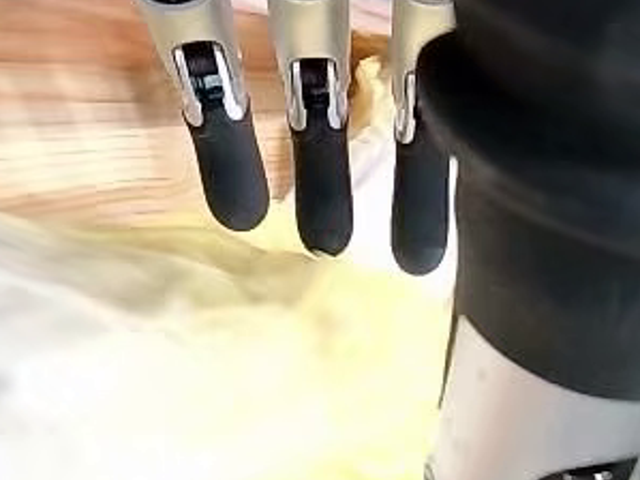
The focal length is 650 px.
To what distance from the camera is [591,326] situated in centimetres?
6.4

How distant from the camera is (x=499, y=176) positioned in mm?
60

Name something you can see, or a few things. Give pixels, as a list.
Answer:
- yellow leaves (307,371)

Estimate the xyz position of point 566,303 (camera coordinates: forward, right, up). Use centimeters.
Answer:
(6.4, 2.5, -0.6)

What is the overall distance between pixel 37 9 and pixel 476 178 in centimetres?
14.9

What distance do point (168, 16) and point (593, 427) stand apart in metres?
0.113

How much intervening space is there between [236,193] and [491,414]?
10.8 cm

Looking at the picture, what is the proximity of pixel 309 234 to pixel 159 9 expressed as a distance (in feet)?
0.237

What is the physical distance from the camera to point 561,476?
7.7 centimetres

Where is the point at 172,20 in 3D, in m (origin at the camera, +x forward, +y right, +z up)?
(0.139, -0.029, 0.044)

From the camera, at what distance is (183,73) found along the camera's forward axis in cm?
15.0

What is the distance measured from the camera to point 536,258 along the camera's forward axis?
0.208 feet

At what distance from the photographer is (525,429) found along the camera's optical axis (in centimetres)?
7.5

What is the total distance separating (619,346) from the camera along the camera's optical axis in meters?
0.065

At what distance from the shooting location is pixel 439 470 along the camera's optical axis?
0.300 feet
